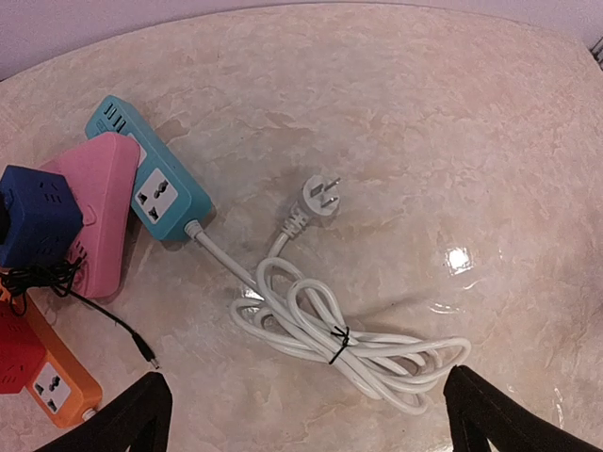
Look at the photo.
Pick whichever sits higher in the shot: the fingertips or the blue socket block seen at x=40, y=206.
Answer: the blue socket block seen at x=40, y=206
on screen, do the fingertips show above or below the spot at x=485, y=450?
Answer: above
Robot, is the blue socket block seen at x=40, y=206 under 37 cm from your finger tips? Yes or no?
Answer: yes
